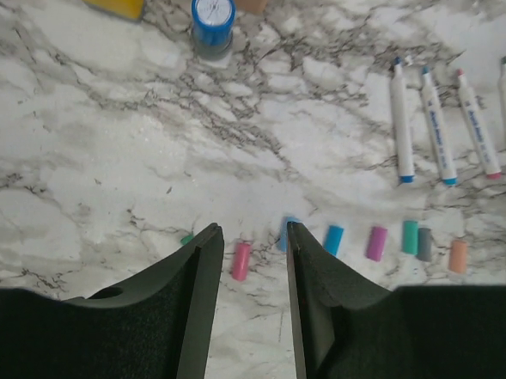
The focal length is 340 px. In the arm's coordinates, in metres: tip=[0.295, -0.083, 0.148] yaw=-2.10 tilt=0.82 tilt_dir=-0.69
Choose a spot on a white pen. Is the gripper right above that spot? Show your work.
White pen: pixel (478, 129)
Where the gripper would land: (232, 197)
Offset right in the image ≈ 0.231 m
Offset up in the image ≈ 0.061 m
Image right, in the arm's axes = (cos(yaw), sin(yaw)) = (cos(-2.10), sin(-2.10)) = (-0.505, -0.863)
Image up, in the arm's axes = (-sin(yaw), cos(yaw)) = (0.863, -0.505)
Move = offset right * image right + offset up * image up = 0.231 * (-0.505, -0.863) + 0.061 * (0.863, -0.505) = (-0.064, -0.230) m
New position = tip + move = (0.295, -0.083) + (-0.064, -0.230) = (0.231, -0.313) m
Distance to move = sqrt((-0.064)^2 + (-0.230)^2) = 0.239 m
Lined up (within 0.02 m)? 0.239 >= 0.02, so no
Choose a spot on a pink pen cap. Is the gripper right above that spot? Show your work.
Pink pen cap: pixel (239, 273)
Where the gripper would land: (232, 197)
Offset right in the image ≈ 0.005 m
Offset up in the image ≈ -0.064 m
Image right, in the arm's axes = (cos(yaw), sin(yaw)) = (cos(-2.10), sin(-2.10)) = (-0.505, -0.863)
Image up, in the arm's axes = (-sin(yaw), cos(yaw)) = (0.863, -0.505)
Move = offset right * image right + offset up * image up = 0.005 * (-0.505, -0.863) + (-0.064) * (0.863, -0.505) = (-0.058, 0.028) m
New position = tip + move = (0.295, -0.083) + (-0.058, 0.028) = (0.237, -0.055) m
Distance to move = sqrt((-0.058)^2 + 0.028^2) = 0.064 m
Lined up (within 0.02 m)? 0.064 >= 0.02, so no
